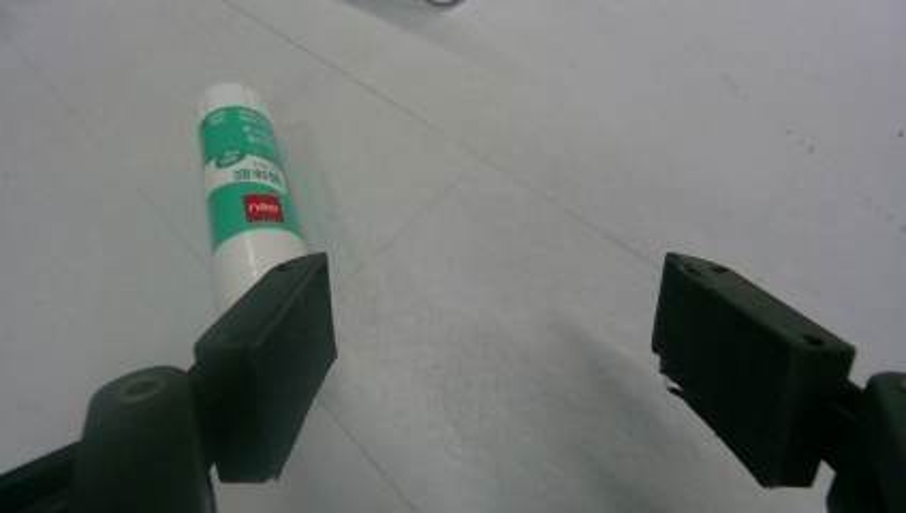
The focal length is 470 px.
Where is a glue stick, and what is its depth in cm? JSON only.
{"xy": [255, 240], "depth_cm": 12.5}
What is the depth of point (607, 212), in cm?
15.0
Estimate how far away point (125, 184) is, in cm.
17.7
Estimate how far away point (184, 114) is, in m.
0.196
